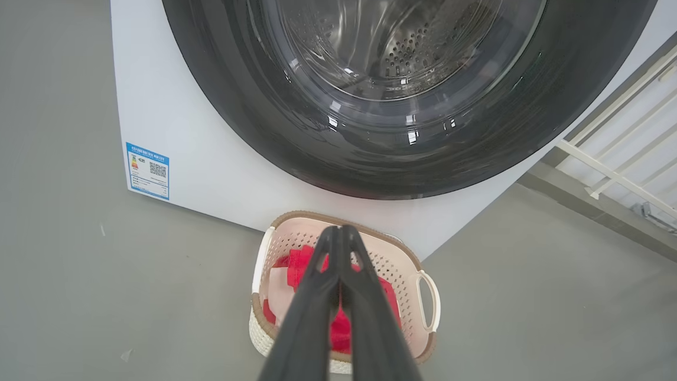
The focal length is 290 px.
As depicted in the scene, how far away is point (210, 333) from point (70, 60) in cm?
75.3

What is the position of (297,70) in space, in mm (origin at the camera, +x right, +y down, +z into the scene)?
(-52, -152, 364)

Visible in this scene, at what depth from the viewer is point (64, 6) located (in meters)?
0.761

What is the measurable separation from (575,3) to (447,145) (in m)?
0.194

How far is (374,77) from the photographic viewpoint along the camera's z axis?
0.397 metres

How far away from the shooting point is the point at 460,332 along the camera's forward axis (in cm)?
64.7

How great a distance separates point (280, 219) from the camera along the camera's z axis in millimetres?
475

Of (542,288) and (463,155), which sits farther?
(542,288)

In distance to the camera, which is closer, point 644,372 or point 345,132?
point 345,132

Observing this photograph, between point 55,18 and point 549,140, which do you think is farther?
point 55,18

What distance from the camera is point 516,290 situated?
82.9cm

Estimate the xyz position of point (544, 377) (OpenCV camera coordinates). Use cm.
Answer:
(47.8, 43.4, 65.4)

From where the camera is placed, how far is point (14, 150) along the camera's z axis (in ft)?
1.651

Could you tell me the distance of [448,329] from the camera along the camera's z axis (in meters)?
0.639

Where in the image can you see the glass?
[401, 52]

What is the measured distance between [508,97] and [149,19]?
436 millimetres

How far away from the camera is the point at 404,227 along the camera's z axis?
552 millimetres

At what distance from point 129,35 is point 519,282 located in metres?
1.064
